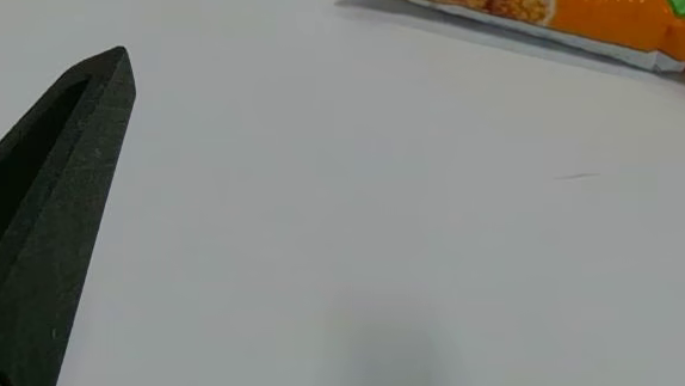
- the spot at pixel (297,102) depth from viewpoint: 29.1 cm.
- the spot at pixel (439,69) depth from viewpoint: 32.1 cm.
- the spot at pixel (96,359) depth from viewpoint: 20.6 cm.
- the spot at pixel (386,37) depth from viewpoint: 33.0 cm.
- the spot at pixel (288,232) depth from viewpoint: 24.7 cm.
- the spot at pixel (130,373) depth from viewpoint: 20.5 cm.
